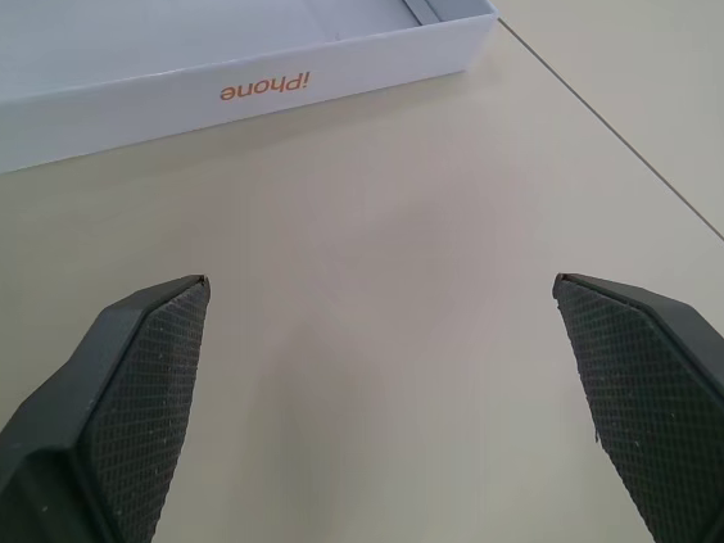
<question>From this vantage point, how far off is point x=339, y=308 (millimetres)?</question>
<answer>150 millimetres</answer>
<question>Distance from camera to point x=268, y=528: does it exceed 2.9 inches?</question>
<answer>yes</answer>
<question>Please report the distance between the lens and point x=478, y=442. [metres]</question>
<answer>0.142 metres</answer>
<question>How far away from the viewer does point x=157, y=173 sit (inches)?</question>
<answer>6.2 inches</answer>
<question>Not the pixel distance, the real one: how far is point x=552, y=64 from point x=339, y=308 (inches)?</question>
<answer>6.8 inches</answer>
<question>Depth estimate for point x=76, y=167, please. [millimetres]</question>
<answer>151 millimetres</answer>
